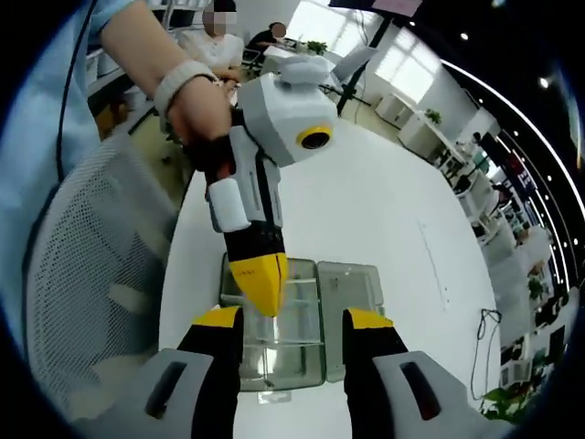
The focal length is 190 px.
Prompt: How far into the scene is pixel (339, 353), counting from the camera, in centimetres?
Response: That's 20.5 cm.

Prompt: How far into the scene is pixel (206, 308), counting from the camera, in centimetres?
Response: That's 20.8 cm.

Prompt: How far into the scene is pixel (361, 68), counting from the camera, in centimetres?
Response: That's 62.5 cm.

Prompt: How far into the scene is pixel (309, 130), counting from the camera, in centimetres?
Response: That's 12.5 cm.

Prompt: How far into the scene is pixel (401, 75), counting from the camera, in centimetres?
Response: That's 311.2 cm.

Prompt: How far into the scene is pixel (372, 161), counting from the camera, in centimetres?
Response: That's 56.1 cm.

